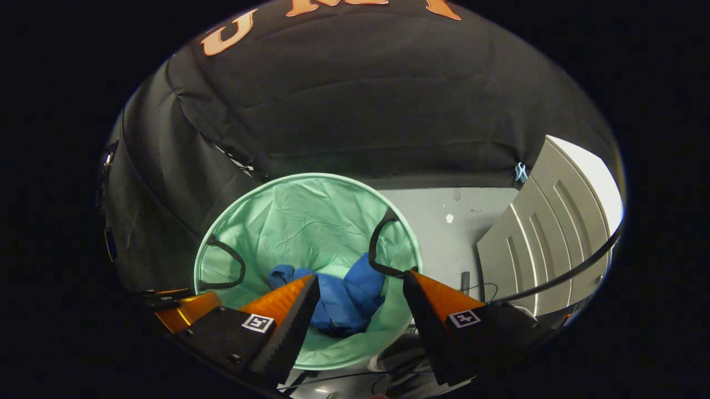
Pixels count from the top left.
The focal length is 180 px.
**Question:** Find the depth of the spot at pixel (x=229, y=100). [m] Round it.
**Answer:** ~0.49 m

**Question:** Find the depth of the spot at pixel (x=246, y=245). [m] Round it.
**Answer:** ~0.33 m

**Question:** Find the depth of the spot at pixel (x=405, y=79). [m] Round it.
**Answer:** ~0.48 m

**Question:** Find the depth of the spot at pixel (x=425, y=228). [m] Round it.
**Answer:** ~0.83 m

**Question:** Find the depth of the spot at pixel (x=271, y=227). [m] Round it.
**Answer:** ~0.39 m

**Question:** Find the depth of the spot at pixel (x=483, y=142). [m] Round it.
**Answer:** ~0.69 m

